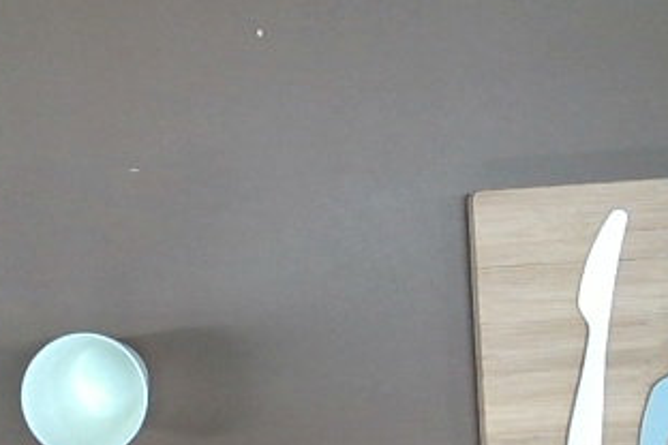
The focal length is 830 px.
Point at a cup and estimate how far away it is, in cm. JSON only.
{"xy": [84, 394], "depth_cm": 55.8}
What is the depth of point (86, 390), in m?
0.560
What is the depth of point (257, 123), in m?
0.568
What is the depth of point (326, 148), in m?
0.569
